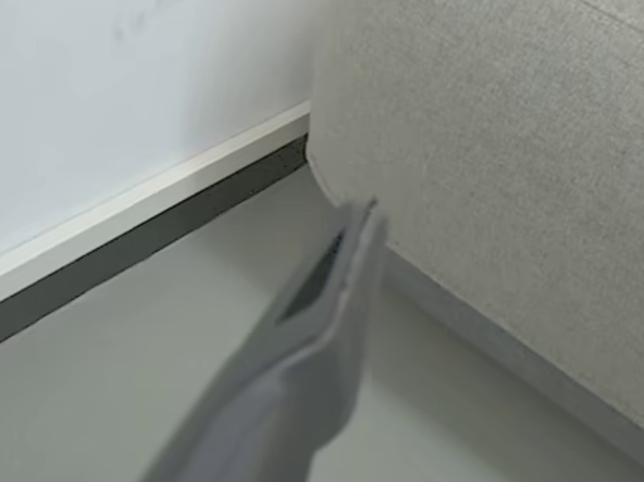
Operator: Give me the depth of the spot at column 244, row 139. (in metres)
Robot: 0.647
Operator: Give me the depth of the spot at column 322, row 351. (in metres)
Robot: 0.086
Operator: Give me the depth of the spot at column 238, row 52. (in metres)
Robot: 0.585
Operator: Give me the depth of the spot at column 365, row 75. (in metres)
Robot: 0.453
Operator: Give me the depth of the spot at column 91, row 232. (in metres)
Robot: 0.574
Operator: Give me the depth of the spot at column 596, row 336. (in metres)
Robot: 0.410
